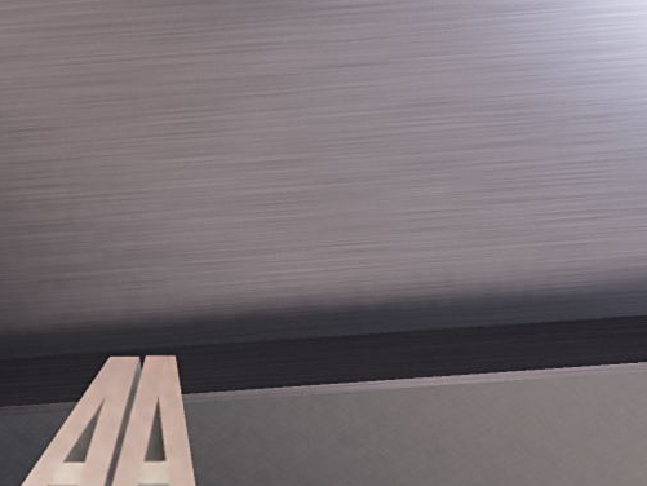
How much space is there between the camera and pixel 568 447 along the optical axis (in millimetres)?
344

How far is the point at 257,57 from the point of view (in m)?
0.227

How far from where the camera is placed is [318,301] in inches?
11.16

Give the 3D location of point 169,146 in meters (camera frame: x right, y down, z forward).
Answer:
(-0.051, -0.032, 0.243)

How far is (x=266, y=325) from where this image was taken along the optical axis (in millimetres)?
289

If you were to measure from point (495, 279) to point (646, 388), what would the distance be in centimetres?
9.8

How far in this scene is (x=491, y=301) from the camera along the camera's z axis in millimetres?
288

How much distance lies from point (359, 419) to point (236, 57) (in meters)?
0.172

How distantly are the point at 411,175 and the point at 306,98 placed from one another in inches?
1.80

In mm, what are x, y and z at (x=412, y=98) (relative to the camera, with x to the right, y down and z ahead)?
(28, -46, 237)

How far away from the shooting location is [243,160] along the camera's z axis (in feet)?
0.810

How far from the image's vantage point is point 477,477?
0.353 meters

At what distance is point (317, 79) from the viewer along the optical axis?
0.232 meters

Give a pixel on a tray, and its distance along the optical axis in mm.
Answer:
(304, 147), 245 mm
